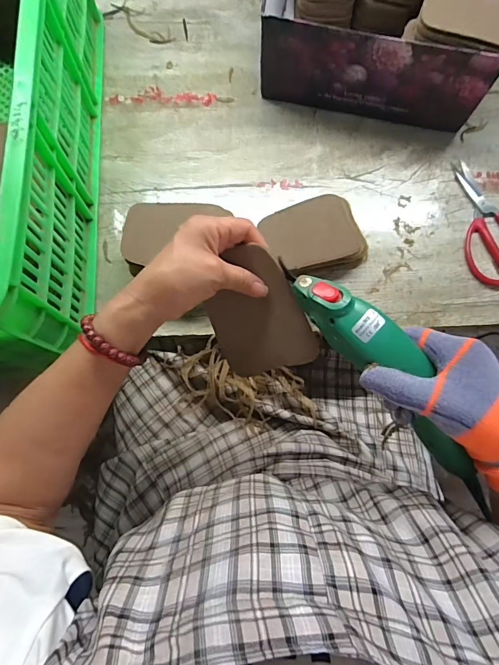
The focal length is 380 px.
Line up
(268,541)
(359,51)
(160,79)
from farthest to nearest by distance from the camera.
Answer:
(160,79) > (359,51) > (268,541)

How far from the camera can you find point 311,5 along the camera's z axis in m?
0.554

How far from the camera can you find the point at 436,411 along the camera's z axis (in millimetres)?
265

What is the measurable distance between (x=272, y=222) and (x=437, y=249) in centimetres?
23.3

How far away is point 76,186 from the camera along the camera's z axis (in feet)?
1.536

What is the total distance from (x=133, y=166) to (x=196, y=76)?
186 mm

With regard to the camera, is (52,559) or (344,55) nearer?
(52,559)

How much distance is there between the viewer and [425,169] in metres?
0.556

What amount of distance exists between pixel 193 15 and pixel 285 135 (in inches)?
11.23

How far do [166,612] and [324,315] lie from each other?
211mm

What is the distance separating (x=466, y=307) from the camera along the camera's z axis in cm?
49.9

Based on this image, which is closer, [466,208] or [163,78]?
[466,208]

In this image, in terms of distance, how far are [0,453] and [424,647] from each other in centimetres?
28.5

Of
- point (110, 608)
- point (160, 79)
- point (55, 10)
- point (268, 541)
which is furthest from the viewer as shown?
point (160, 79)

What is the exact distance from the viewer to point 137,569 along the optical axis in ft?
0.743

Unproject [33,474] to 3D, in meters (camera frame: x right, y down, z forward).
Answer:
(-0.162, 0.107, 0.289)

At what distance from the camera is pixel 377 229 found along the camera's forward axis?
1.729 feet

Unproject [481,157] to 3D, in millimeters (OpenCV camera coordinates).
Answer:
(347, -263, 565)

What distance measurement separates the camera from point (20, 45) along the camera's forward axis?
1.132 ft

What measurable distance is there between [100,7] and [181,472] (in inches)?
29.39

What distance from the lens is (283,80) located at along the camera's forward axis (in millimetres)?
536

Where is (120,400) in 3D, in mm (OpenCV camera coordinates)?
(-169, 89, 504)

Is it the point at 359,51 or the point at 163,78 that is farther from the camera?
the point at 163,78
